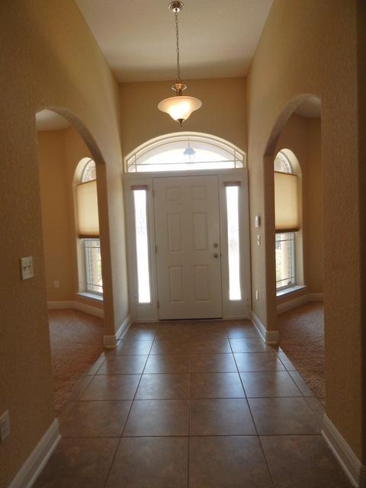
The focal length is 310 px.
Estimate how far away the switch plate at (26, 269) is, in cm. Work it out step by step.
Endpoints: (26, 256), (27, 279)
Physical size ≈ 12.5 cm
Size in pixels = sqrt((27 - 26)^2 + (279 - 256)^2) = 23 px
Distance = focal length * physical size / size in pixels = 310 * 12.5 / 23 = 168.5 cm
